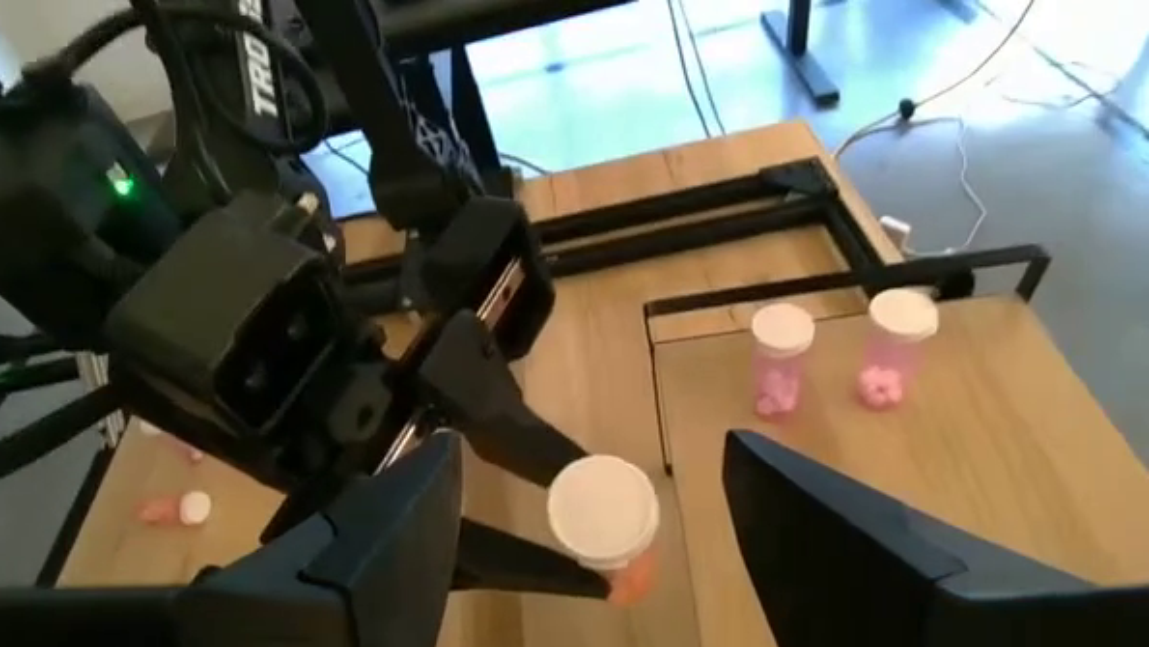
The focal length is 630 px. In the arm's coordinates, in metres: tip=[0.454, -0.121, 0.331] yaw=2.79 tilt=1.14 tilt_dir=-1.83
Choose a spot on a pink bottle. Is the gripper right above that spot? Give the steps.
Pink bottle: pixel (783, 325)
Going straight down, the gripper lands at: (629, 569)
Offset right in the picture ≈ 0.074 m
Offset up in the picture ≈ 0.139 m
Picture right, in the arm's axes = (cos(yaw), sin(yaw)) = (cos(2.79), sin(2.79)) = (-0.939, 0.344)
Picture up, in the arm's axes = (-sin(yaw), cos(yaw)) = (-0.344, -0.939)
Move = offset right × picture right + offset up × picture up = 0.074 × (-0.939, 0.344) + 0.139 × (-0.344, -0.939) = (-0.117, -0.105) m
Target = tip + move = (0.454, -0.121) + (-0.117, -0.105) = (0.337, -0.226) m
Distance to move = √((-0.117)² + (-0.105)²) = 0.157 m
Lined up (within 0.02 m)? 0.157 ≥ 0.02, so no
